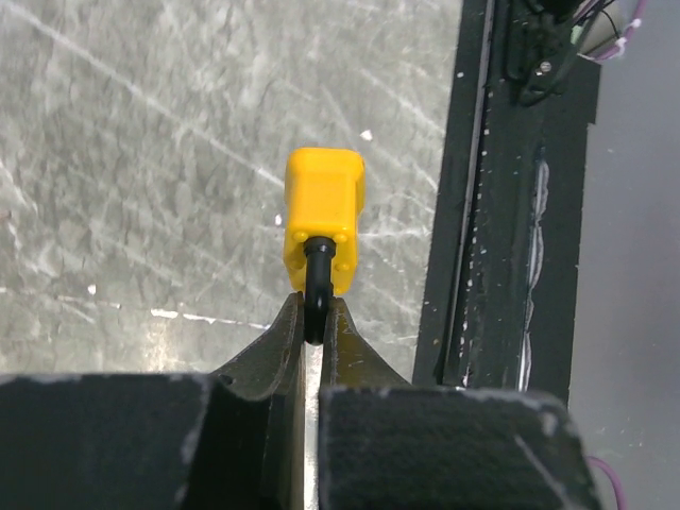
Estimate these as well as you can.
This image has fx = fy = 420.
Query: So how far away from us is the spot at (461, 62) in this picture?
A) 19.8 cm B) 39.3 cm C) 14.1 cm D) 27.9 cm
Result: B)
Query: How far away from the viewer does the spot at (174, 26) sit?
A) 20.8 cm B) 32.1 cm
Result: B)
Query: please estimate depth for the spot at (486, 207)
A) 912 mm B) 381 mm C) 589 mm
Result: B)
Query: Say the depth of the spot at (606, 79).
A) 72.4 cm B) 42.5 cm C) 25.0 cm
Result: B)
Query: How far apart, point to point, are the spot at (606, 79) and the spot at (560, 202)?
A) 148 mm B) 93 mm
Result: A)
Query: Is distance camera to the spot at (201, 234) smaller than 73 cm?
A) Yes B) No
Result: A)
